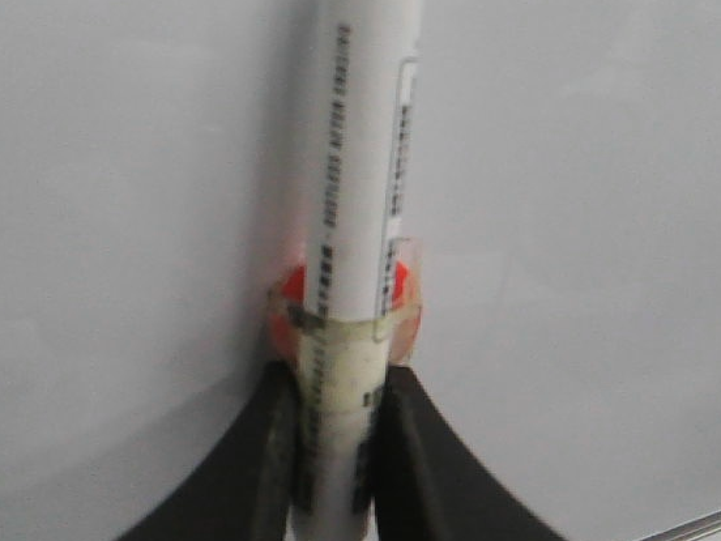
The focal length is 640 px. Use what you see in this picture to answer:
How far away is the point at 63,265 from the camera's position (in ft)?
0.355

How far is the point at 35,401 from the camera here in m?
0.116

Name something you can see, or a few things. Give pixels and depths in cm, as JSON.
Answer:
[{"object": "upright marker", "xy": [359, 179], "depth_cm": 8.8}]

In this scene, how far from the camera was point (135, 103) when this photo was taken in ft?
0.335

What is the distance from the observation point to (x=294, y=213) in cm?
11.8

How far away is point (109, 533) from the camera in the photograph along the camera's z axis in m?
0.134

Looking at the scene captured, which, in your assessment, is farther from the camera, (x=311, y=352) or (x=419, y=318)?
(x=419, y=318)

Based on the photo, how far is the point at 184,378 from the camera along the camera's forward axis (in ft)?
0.414

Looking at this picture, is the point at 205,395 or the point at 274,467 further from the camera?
the point at 205,395

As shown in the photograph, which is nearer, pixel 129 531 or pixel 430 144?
pixel 129 531

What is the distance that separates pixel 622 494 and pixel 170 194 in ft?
0.533

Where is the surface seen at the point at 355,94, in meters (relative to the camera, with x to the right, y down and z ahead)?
(-0.001, -0.024, 0.086)

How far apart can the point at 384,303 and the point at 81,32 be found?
0.203ft

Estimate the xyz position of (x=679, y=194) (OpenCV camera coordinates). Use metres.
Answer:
(0.078, -0.019, 0.160)

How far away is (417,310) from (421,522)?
0.169ft

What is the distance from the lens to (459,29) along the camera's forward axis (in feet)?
0.389

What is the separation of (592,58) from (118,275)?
10.3 cm

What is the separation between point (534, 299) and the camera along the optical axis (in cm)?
15.5
